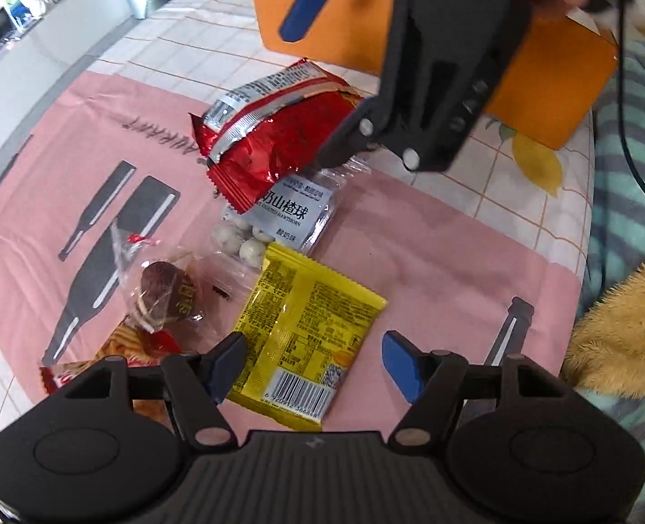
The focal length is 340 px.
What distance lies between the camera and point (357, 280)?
200mm

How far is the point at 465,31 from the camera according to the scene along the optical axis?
0.08m

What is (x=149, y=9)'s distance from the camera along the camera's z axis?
1085mm

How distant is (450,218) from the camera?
0.21 m

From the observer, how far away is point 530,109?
21.1 centimetres

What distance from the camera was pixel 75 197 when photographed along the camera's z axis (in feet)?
0.78

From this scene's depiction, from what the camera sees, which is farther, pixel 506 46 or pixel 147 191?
pixel 147 191

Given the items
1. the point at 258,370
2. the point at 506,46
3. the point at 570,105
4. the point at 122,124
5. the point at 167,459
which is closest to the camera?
the point at 167,459

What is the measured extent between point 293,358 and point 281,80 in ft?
0.54

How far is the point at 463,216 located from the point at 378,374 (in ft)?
0.38

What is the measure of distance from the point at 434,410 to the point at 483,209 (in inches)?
7.12

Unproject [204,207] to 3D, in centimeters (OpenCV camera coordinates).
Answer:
(-8.1, -3.8, 22.3)

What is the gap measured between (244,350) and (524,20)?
0.16m

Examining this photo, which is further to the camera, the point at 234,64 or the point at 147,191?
the point at 234,64

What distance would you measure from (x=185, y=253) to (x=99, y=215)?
0.11 metres

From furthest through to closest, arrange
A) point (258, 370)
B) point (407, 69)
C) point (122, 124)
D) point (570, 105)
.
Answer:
point (122, 124) → point (570, 105) → point (258, 370) → point (407, 69)

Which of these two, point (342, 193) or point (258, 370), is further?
point (342, 193)

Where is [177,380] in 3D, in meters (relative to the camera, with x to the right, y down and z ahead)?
(-0.039, 0.032, 0.081)

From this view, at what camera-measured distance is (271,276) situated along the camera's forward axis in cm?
17.2

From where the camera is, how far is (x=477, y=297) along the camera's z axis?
0.627ft

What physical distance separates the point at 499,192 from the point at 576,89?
0.344 ft

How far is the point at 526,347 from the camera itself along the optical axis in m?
0.18

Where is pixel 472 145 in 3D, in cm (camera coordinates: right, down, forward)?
(11.6, -8.9, 23.3)
